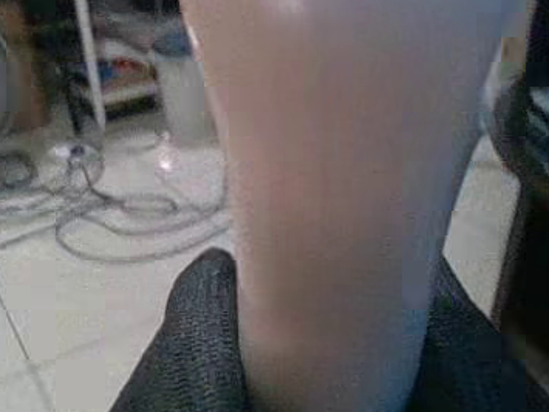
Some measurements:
How far from the camera would you say point [39, 408] is? Use a full sentence.

Looking through the camera, point [39, 408] is about 99.6 cm away.

How far would I have to move to get from point [127, 389] to point [314, 103] in a straight line? Use a full sentence.

The distance separating point [127, 389] and point [314, 103] is roughly 3.5 cm.

I want to know how far point [314, 103] is from the camera. Use a full sentence.

The z-distance from the camera to point [314, 103] is 6.1 cm.

How far from point [345, 5] is point [339, 126]? Tell me briefly.

Straight-line distance, point [339, 126] to point [345, 5]: 1.1 cm.

Is point [127, 389] out past 10 cm from the camera? Write 1 for yes and 0 for no.

0

